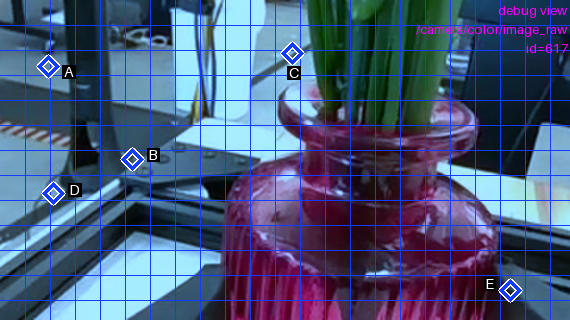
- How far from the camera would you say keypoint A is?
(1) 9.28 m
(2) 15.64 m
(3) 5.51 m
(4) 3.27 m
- (4) 3.27 m
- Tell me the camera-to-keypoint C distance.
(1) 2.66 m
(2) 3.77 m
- (2) 3.77 m
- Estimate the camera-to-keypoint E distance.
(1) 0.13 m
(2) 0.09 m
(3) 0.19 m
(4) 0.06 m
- (2) 0.09 m
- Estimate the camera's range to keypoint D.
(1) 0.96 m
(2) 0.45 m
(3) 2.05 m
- (3) 2.05 m
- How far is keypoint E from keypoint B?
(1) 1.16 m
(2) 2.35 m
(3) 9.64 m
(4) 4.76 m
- (2) 2.35 m
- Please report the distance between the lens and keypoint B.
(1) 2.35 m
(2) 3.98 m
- (1) 2.35 m
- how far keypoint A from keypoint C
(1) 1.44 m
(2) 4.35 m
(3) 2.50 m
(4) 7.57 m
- (1) 1.44 m
